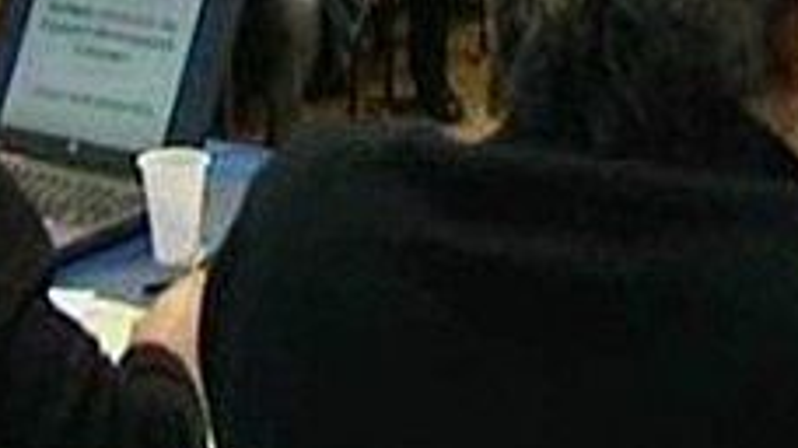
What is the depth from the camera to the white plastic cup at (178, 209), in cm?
234.2
